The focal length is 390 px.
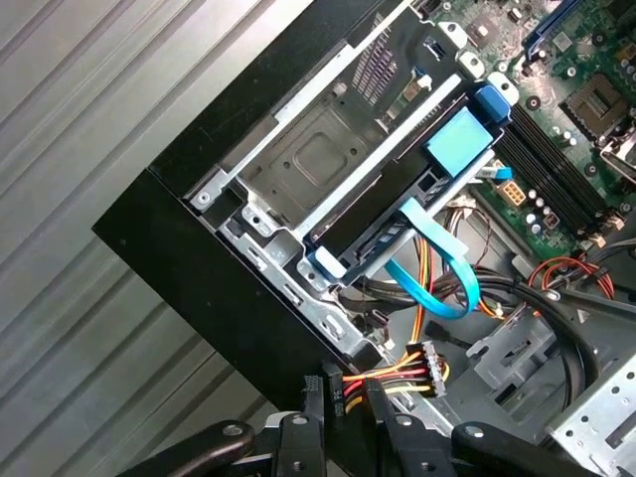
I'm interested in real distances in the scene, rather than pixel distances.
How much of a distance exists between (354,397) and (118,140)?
0.956 feet

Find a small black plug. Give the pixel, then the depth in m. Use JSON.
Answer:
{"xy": [336, 396], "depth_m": 0.162}

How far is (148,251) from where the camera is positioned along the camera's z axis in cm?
16.3

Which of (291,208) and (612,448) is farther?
(291,208)

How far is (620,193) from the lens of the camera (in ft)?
1.080

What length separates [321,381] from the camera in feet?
0.501

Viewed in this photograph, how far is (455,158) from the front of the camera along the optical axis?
18.2 cm

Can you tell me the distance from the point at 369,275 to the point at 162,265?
96 millimetres

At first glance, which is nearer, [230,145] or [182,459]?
[182,459]

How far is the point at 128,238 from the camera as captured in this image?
162mm

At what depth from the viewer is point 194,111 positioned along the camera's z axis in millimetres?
332

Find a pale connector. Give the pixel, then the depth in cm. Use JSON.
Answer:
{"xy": [423, 358], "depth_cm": 17.6}

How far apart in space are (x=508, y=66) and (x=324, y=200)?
0.785 ft

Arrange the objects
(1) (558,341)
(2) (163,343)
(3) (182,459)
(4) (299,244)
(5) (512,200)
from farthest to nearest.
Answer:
(2) (163,343) → (5) (512,200) → (1) (558,341) → (4) (299,244) → (3) (182,459)

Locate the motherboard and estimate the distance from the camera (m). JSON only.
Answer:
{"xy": [556, 60], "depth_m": 0.321}

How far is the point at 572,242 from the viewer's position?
1.086 feet

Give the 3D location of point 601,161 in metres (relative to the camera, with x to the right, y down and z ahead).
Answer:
(0.240, -0.070, 0.329)

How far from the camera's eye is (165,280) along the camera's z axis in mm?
164

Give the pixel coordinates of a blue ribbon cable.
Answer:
(452, 263)

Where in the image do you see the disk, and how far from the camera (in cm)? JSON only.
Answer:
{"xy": [452, 149], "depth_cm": 18.1}

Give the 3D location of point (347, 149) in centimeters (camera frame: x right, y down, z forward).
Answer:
(2.5, -8.0, 33.3)

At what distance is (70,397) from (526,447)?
0.376 metres
